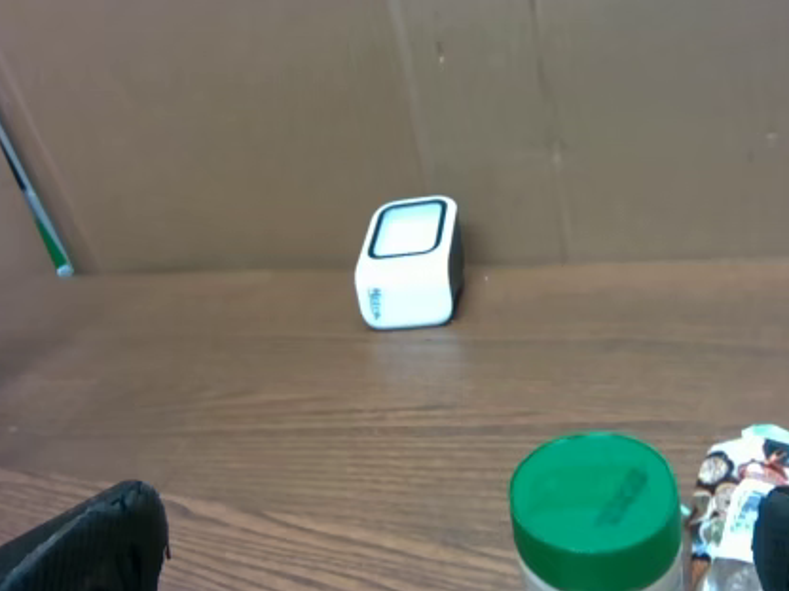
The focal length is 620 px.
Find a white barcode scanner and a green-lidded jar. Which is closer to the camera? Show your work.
White barcode scanner: pixel (412, 256), depth: about 55.9 cm
Green-lidded jar: pixel (592, 483), depth: about 23.9 cm
Depths: 23.9 < 55.9
Closer: green-lidded jar
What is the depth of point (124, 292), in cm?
83.4
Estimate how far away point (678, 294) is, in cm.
53.6
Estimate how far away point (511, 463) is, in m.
0.38
